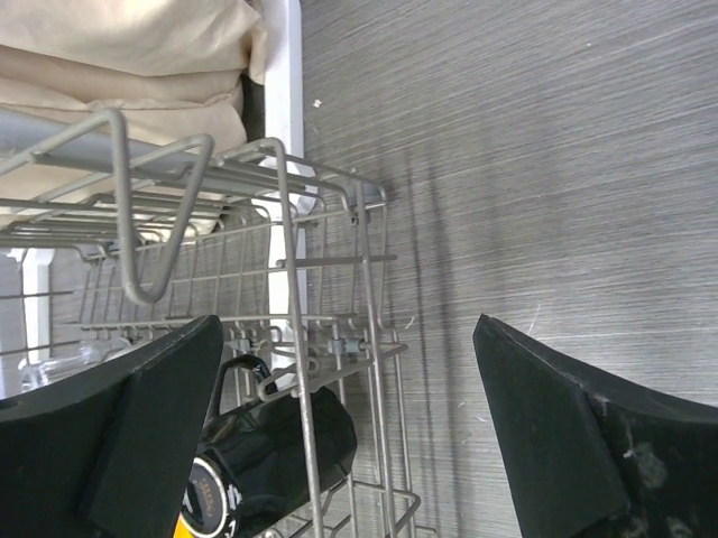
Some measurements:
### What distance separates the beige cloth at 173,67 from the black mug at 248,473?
Close to 0.268 metres.

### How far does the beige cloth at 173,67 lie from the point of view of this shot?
About 0.301 metres from the camera.

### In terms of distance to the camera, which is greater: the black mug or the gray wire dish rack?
Looks like the black mug.

